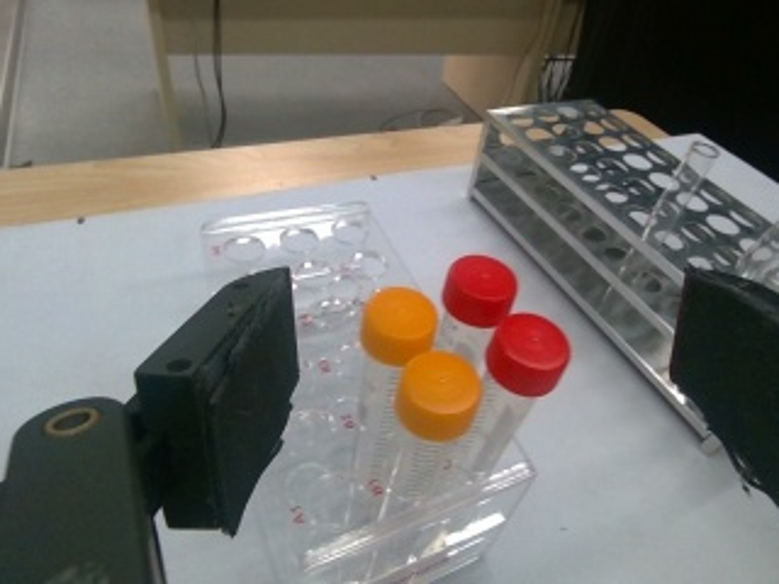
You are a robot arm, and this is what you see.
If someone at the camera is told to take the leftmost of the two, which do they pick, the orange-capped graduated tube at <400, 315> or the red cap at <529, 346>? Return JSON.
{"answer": "the orange-capped graduated tube"}

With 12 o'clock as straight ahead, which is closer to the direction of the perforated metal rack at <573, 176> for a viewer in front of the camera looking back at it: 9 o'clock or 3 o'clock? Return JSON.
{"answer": "9 o'clock"}

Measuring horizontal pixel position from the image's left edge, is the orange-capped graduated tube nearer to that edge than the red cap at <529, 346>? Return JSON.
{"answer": "yes"}

